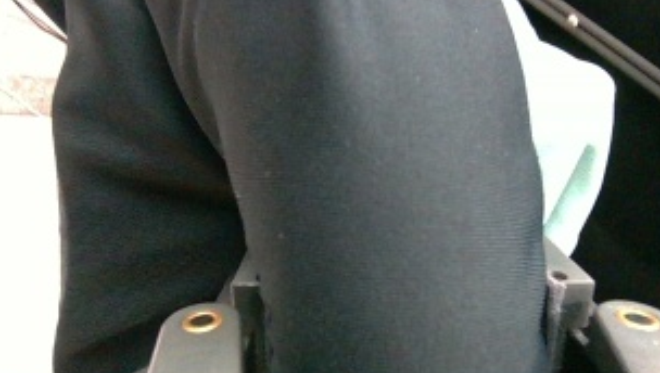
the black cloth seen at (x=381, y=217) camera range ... 6.2 cm
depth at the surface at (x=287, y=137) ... 6.5 cm
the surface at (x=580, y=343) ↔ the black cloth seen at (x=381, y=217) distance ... 3.8 cm
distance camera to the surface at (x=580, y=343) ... 6.9 cm
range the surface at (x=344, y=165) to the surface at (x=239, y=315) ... 3.2 cm
